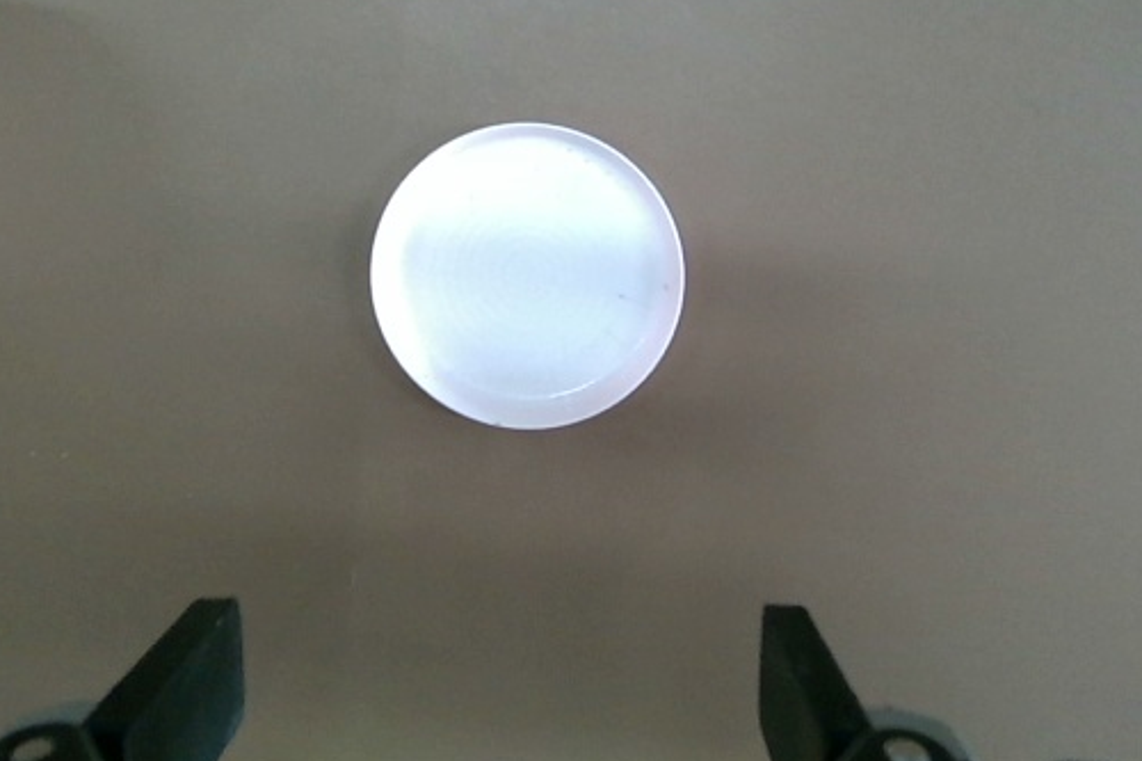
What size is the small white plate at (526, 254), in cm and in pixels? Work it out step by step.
Physical size ≈ 18.6 cm
Edge pixels: (371, 276), (684, 276)
Size in pixels = 684 - 371 = 313 px
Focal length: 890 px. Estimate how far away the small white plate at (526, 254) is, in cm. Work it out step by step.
Depth = focal length · physical size / size in pixels = 890 · 18.6 / 313 = 52.9 cm
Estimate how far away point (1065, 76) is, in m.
0.512
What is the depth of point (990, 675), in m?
0.604
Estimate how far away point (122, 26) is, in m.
0.509
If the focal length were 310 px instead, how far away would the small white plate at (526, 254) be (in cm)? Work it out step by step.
Depth = focal length · physical size / size in pixels = 310 · 18.6 / 313 = 18.4 cm
